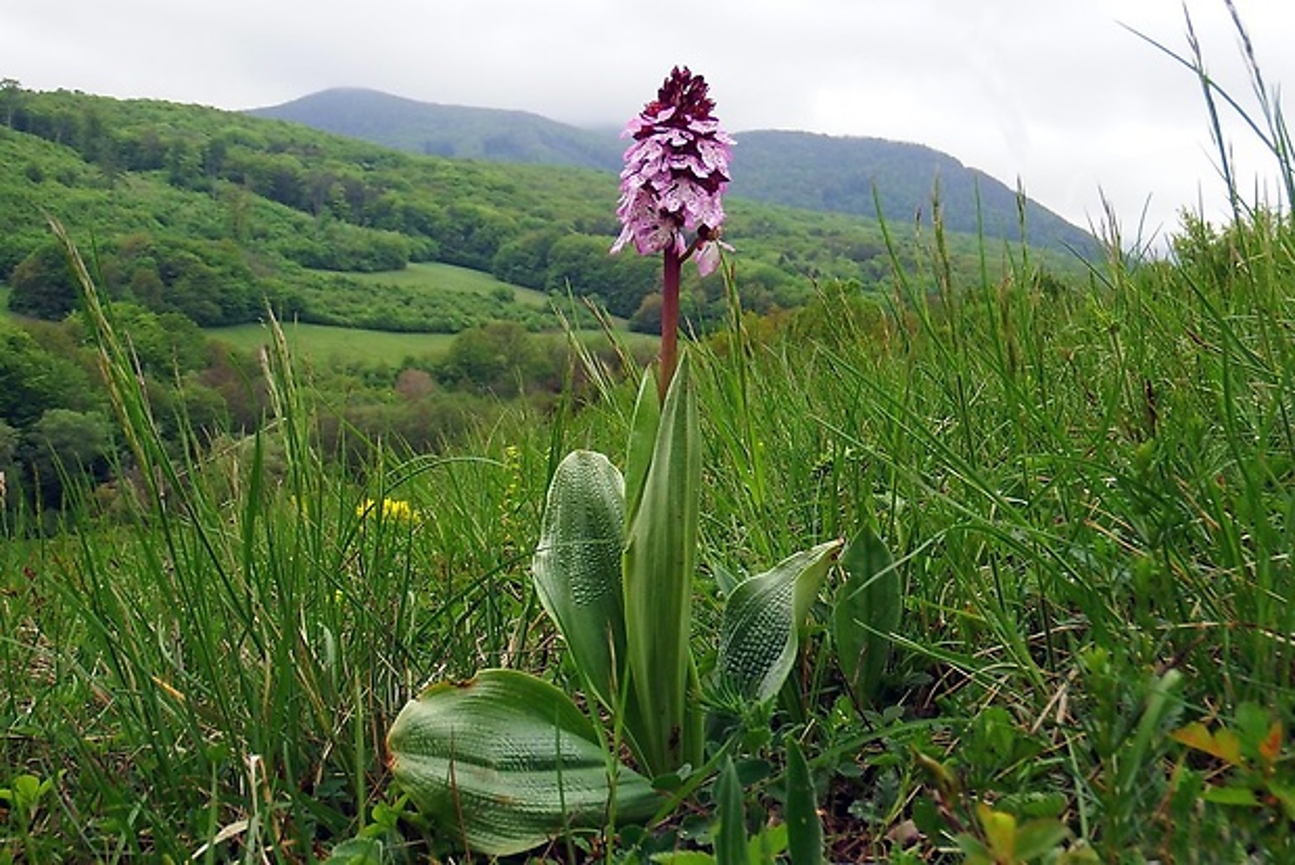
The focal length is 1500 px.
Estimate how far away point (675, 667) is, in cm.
59.2
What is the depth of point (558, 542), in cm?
62.8
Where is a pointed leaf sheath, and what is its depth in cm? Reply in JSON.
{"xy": [663, 583], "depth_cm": 58.6}
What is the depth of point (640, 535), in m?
0.58
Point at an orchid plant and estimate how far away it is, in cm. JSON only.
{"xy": [619, 577], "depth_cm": 62.6}
